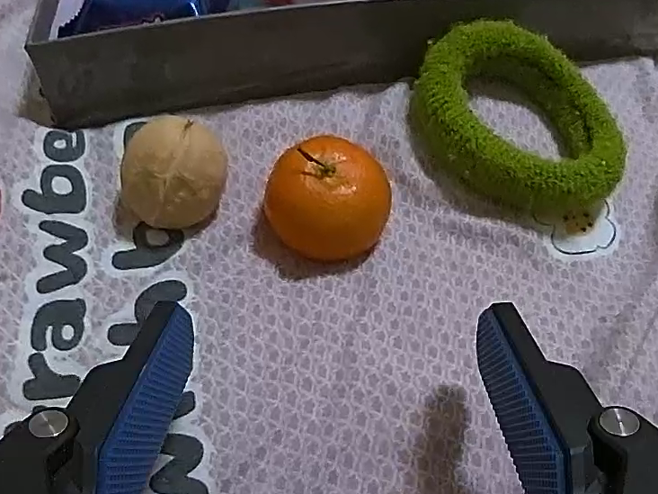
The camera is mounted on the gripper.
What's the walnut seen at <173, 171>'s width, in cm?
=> Close to 3.3 cm.
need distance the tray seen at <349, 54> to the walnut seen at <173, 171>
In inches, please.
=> About 3.2 in.
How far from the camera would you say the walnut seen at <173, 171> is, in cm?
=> Somewhere near 15.3 cm.
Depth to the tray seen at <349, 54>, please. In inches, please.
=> It's roughly 7.9 in from the lens.
